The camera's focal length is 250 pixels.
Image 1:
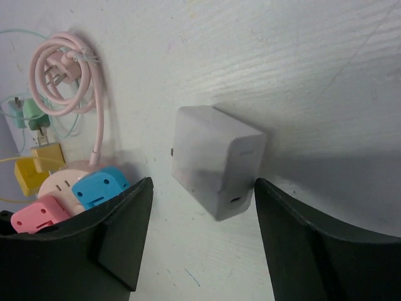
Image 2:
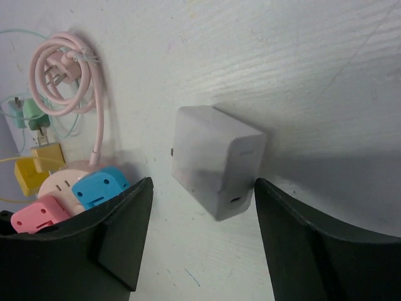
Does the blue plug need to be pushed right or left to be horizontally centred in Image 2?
right
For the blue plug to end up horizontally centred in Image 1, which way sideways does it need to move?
right
